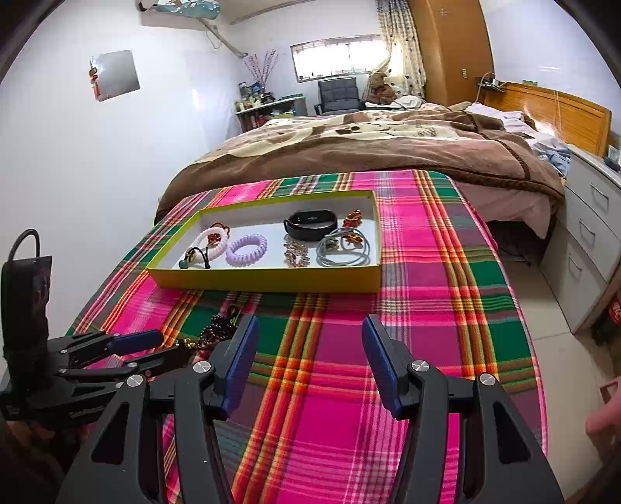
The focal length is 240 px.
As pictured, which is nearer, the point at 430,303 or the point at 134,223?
the point at 430,303

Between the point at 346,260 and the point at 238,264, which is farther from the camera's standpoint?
the point at 238,264

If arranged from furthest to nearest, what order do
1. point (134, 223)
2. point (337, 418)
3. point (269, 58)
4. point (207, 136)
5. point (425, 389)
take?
point (269, 58) > point (207, 136) > point (134, 223) > point (337, 418) > point (425, 389)

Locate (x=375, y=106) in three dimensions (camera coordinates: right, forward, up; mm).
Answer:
(710, 2082, 1635)

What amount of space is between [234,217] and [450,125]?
119.5cm

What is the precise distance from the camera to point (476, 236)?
0.769 feet

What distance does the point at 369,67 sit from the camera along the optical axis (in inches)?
82.37

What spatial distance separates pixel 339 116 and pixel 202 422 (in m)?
1.60

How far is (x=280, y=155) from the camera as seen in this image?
82.6 centimetres

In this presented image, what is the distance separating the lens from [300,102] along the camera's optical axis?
238.7 centimetres

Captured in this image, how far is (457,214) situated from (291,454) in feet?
1.06

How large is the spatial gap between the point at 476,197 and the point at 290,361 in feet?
2.47

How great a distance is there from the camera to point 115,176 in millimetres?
1080

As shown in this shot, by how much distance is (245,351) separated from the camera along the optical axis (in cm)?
9.3

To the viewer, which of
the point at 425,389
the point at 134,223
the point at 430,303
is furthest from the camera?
the point at 134,223

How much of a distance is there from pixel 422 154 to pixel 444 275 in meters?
0.63

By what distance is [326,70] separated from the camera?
223.8 cm

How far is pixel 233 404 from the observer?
0.231ft

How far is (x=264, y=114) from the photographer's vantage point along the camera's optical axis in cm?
243.6

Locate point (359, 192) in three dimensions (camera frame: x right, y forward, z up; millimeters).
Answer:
(67, 301, 90)

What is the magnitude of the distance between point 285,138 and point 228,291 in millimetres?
972

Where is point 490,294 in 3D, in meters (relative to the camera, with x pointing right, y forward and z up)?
(0.167, 0.171, -0.032)

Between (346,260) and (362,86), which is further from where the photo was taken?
(362,86)
